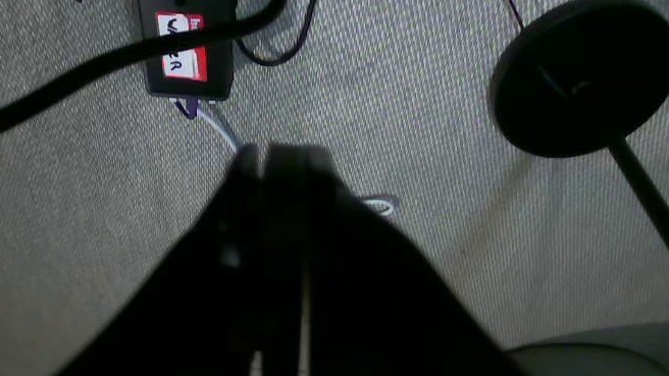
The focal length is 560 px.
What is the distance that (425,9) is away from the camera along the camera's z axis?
629mm

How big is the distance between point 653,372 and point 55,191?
107.7 cm

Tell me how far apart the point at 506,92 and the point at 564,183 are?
19.9 centimetres

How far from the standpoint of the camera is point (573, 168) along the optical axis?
0.78m

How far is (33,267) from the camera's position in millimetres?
875

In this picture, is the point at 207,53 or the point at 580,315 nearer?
the point at 207,53

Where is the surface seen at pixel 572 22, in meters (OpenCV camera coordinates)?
(0.248, -0.171, 0.625)

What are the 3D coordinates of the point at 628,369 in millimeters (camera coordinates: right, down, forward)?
(529, 331, 1028)

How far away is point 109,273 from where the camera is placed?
2.911ft

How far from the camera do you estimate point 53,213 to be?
80.5 centimetres

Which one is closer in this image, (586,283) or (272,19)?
(272,19)

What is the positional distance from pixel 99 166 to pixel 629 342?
96.5cm

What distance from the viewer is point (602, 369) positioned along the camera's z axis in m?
1.01

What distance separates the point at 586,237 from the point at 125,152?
680 mm

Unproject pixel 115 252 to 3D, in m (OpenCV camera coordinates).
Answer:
(-0.348, 0.102, 0.858)

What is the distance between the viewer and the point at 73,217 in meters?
0.81

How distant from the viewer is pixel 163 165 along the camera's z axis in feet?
2.49

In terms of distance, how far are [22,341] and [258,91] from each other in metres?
0.71

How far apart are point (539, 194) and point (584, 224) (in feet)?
0.33

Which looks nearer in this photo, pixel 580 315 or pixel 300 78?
pixel 300 78

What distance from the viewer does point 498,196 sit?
2.648ft
